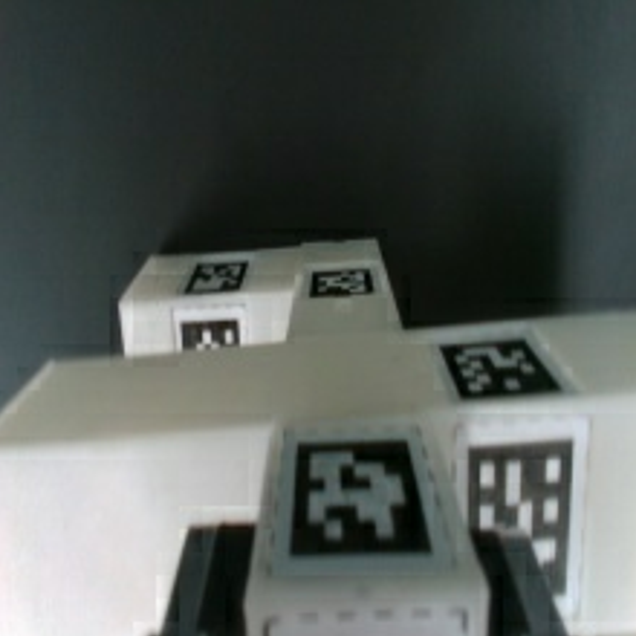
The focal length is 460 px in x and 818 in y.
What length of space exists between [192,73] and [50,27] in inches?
2.11

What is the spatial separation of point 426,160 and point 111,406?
125mm

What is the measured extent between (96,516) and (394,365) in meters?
0.066

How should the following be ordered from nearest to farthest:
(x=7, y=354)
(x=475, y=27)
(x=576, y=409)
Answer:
(x=576, y=409) → (x=475, y=27) → (x=7, y=354)

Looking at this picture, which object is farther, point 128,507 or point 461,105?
point 461,105

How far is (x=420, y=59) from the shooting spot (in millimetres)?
172

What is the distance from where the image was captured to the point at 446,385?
9.7 centimetres

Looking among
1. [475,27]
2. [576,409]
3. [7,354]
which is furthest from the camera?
[7,354]

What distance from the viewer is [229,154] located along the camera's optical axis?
0.180 meters

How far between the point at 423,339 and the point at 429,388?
0.017 m

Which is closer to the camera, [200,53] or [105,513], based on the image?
[105,513]

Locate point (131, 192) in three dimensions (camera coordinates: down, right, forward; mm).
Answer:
(-28, -74, 183)

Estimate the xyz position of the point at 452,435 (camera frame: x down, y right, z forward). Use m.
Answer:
(0.013, 0.026, 0.090)

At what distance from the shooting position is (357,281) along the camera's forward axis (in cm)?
15.3

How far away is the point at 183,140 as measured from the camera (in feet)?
0.588

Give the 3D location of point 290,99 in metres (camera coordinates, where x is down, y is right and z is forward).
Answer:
(-0.047, -0.011, 0.176)

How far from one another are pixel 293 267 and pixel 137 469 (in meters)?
0.089

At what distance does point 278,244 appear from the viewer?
18.5 centimetres

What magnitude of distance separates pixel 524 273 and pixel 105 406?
15.6 centimetres

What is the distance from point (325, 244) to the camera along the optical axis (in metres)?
0.182

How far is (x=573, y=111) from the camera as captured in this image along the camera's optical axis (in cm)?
17.4

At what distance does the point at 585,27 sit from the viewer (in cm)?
16.9

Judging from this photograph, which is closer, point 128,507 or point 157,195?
point 128,507
